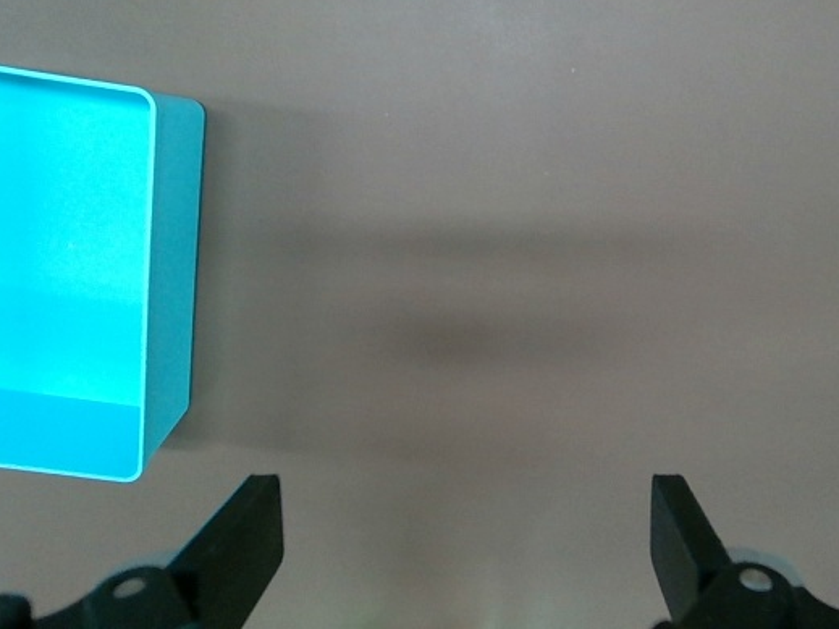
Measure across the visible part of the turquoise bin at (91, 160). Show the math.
Physical span ≈ 33.4 cm
Opposite edges: (76, 474), (95, 81)
Apparent span = √((95 − 76)² + (474 − 81)²) = 393 px
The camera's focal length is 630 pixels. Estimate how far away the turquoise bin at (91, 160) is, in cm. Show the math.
Distance from the camera = focal length × physical span ÷ apparent span = 630 × 33.4 ÷ 393 = 53.5 cm
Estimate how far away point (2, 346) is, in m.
0.590
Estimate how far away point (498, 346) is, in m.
0.600
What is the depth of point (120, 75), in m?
0.538
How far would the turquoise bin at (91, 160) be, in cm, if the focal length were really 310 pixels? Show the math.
Distance from the camera = focal length × physical span ÷ apparent span = 310 × 33.4 ÷ 393 = 26.3 cm
